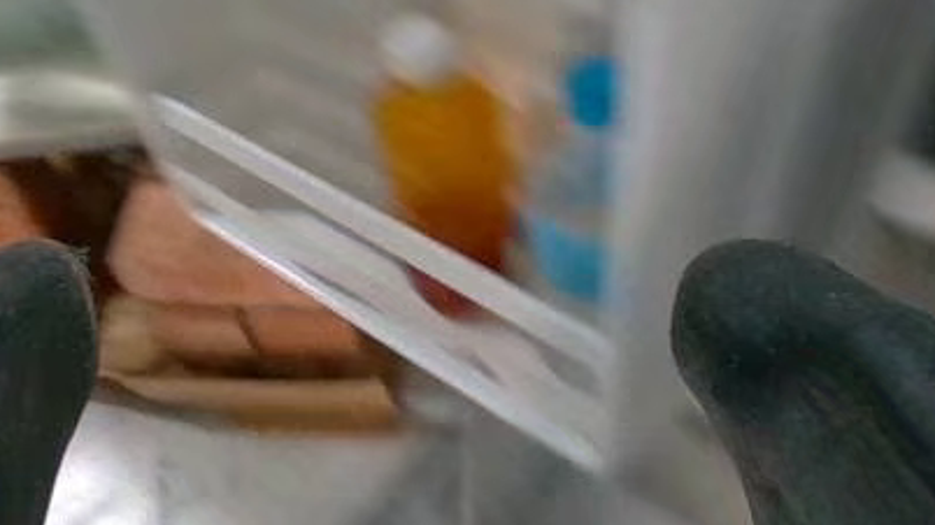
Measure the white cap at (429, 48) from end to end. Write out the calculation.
Real size ≈ 3.7 cm
Edges: (380, 48), (457, 48)
Size in pixels = 457 − 380 = 77 px
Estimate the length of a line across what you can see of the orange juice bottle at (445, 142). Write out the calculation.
Real size ≈ 6.1 cm
Edges: (383, 152), (503, 133)
Size in pixels = √((503 − 383)² + (152 − 133)²) = 121 px
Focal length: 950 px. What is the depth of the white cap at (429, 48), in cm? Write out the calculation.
Depth = focal length × real size ÷ size in pixels = 950 × 3.7 ÷ 77 = 45.6 cm
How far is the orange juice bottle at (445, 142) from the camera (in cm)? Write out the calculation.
Depth = focal length × real size ÷ size in pixels = 950 × 6.1 ÷ 121 = 47.9 cm
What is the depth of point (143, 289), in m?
0.81
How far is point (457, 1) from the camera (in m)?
0.42
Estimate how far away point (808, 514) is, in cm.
7.9
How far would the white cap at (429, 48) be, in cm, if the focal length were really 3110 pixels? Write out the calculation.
Depth = focal length × real size ÷ size in pixels = 3110 × 3.7 ÷ 77 = 149.4 cm
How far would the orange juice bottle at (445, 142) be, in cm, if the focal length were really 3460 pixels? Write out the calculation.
Depth = focal length × real size ÷ size in pixels = 3460 × 6.1 ÷ 121 = 174.4 cm
